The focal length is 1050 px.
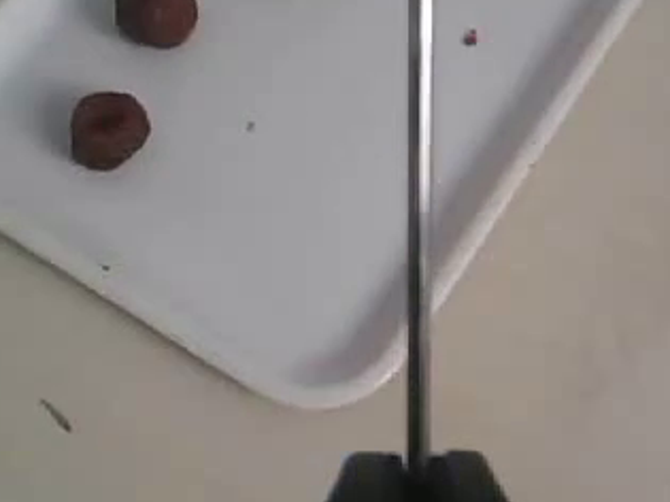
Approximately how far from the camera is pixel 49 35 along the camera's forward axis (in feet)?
1.26

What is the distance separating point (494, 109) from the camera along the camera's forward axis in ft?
1.17

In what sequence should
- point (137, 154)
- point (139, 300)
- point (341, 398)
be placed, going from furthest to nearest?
point (137, 154)
point (139, 300)
point (341, 398)

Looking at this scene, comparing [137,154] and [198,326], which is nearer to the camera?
[198,326]

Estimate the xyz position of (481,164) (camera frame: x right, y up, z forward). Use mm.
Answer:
(49, 29, 347)

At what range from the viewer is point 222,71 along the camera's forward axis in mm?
371

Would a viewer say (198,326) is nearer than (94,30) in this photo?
Yes

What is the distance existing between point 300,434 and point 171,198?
0.303ft

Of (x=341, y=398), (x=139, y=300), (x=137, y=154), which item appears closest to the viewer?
(x=341, y=398)

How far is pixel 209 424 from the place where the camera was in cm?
32.2

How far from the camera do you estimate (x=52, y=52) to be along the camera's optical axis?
381mm

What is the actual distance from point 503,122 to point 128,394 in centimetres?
15.1

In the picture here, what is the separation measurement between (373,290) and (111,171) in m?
0.10

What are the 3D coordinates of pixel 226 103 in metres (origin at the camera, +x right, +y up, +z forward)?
(-0.037, 0.051, 0.366)

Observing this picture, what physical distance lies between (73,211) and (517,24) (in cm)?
16.6

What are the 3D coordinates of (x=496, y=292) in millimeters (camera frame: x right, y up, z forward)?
(51, -13, 329)

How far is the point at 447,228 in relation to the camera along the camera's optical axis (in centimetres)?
33.7

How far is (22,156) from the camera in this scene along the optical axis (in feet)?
1.20

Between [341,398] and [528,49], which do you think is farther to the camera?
[528,49]

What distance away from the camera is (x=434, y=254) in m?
0.33

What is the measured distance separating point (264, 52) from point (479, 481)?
28.5cm

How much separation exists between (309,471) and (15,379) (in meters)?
0.10

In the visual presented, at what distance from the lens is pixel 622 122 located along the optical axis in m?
0.35
